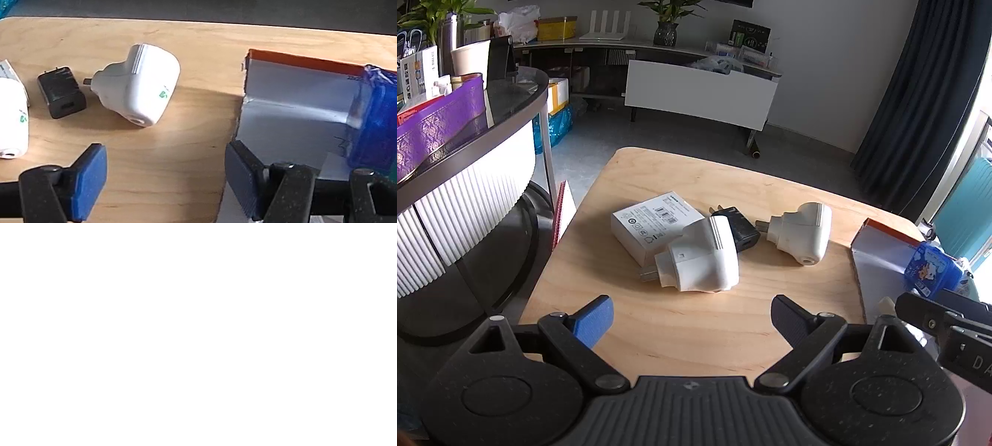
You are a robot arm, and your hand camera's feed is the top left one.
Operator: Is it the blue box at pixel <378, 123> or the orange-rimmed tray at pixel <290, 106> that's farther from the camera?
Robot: The orange-rimmed tray, I'd say.
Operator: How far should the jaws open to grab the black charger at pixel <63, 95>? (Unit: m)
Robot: Probably around 0.032 meters.
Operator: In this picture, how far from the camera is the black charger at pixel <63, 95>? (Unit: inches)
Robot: The camera is 12.0 inches from the black charger at pixel <63, 95>.
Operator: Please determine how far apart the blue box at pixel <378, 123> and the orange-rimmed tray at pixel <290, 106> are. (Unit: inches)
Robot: Around 4.4 inches.
